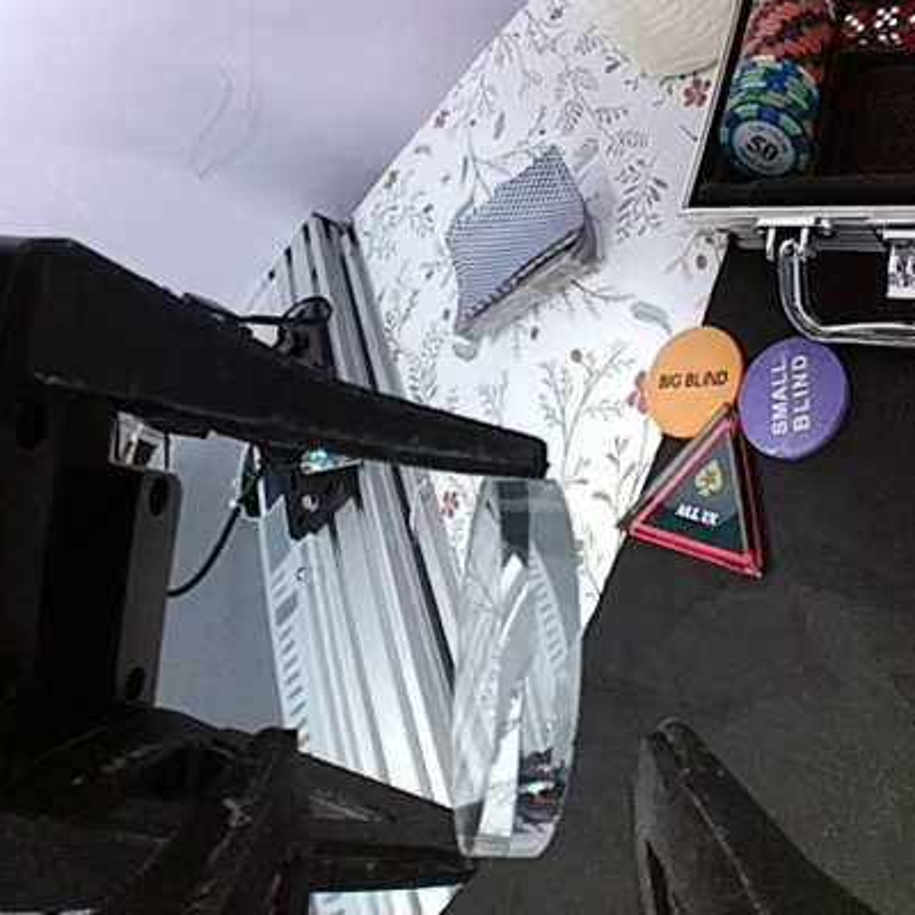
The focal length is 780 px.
the orange button at (696, 371) span across: 46 millimeters
the red-edged triangle at (696, 513) camera distance: 288 millimeters
3D dist the red-edged triangle at (696, 513) to the orange button at (696, 371): 61 millimeters
the orange button at (696, 371) camera depth: 314 millimeters
